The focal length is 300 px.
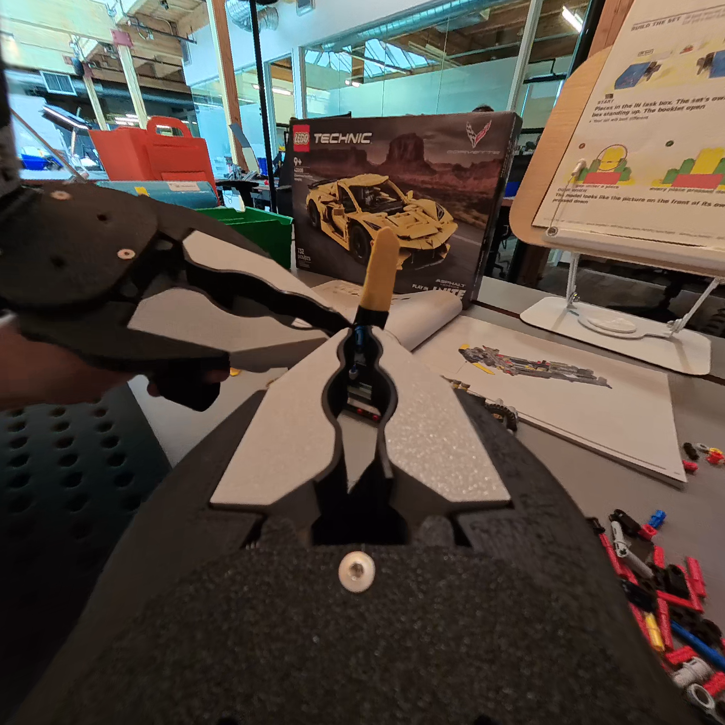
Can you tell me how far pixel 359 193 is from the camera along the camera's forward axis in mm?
527

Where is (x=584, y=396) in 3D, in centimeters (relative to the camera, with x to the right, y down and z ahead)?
(23.4, 3.6, 32.0)

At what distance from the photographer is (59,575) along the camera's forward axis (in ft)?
0.50

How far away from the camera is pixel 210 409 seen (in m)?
0.29

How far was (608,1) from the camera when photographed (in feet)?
4.76

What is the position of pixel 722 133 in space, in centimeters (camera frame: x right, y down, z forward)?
(37.0, -23.5, 31.3)

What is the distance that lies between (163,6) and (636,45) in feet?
25.76

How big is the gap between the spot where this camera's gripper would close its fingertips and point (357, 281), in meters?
0.48

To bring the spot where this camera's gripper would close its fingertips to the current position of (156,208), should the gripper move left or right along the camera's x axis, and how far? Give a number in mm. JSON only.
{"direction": "left", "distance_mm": 104}

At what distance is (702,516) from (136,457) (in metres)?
0.40

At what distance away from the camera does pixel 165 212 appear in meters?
0.16

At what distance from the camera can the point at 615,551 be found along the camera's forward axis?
187 mm

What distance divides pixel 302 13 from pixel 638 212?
6.53 metres

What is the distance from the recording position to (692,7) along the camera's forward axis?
328 millimetres

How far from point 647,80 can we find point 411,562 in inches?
22.32

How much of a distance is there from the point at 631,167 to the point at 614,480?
0.36m

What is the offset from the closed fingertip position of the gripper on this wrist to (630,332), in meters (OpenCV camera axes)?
(0.391, -0.028, 0.291)

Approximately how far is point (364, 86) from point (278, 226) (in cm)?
541.9

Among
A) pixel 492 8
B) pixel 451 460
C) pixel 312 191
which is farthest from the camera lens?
pixel 492 8

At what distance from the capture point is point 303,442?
7.8 cm

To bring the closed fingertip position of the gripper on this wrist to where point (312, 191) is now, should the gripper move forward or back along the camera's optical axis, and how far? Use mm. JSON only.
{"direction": "forward", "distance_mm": 422}

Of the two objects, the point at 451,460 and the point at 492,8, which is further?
the point at 492,8

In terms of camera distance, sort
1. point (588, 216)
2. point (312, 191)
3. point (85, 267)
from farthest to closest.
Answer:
1. point (312, 191)
2. point (588, 216)
3. point (85, 267)

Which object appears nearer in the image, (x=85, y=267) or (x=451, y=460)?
(x=451, y=460)

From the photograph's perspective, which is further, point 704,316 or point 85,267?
point 704,316

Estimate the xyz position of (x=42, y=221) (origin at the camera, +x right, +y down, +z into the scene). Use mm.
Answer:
(-134, -59, 127)

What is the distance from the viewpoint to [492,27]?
3.73 meters
